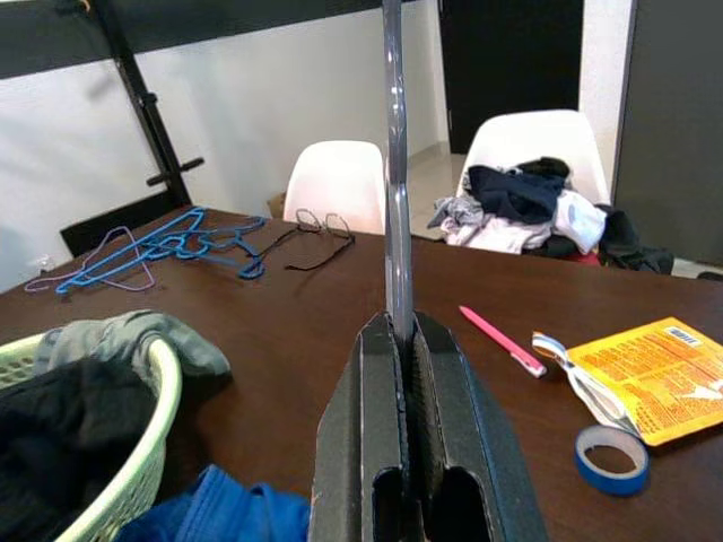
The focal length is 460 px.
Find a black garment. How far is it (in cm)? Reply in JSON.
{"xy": [523, 197], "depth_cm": 90.2}
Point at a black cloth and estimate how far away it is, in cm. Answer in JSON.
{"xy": [73, 420], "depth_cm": 37.1}
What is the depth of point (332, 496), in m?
0.07
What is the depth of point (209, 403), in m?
0.47
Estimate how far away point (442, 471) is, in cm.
6.6
